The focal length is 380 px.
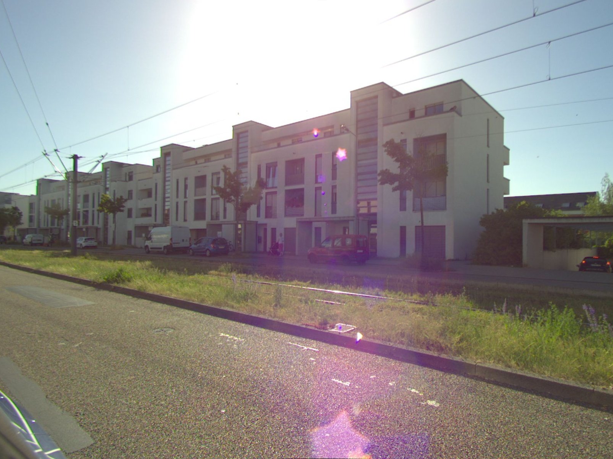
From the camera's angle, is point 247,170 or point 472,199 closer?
point 472,199

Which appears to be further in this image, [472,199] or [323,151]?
[323,151]

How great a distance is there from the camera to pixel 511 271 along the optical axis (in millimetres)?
17697

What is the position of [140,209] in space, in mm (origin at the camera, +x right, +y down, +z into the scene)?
(-25101, -3023, 59440)

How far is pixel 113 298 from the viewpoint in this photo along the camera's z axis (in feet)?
29.5

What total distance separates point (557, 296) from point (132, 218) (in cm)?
6070

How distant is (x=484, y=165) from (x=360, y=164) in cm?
983

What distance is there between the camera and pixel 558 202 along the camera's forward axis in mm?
63148

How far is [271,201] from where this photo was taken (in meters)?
37.3

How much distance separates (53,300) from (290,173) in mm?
28651

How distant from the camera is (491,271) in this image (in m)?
17.8

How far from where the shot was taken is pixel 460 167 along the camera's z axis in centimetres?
2603

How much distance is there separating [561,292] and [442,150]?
18.6 meters

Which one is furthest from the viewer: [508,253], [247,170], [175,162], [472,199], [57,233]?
[57,233]

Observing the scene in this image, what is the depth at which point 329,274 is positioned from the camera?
15.8 meters

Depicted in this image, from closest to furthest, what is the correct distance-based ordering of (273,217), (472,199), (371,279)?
(371,279), (472,199), (273,217)

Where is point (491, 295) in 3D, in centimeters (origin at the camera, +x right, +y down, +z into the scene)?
(489, 169, 984)

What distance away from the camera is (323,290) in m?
10.6

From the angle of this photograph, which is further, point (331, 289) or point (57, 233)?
point (57, 233)

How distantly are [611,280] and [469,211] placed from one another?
43.6ft

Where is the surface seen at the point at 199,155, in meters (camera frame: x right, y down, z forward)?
(-13.30, -8.93, 48.34)

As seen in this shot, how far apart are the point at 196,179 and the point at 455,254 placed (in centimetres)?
3253

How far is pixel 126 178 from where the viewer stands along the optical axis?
62.1m
